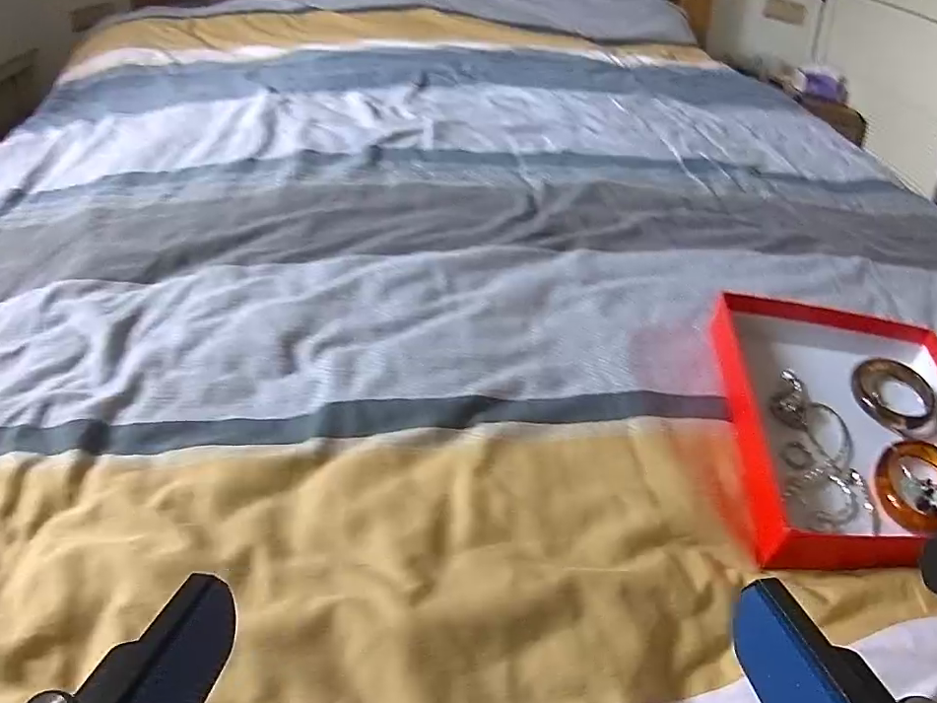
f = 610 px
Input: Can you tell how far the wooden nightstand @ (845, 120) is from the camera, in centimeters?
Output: 156.4 cm.
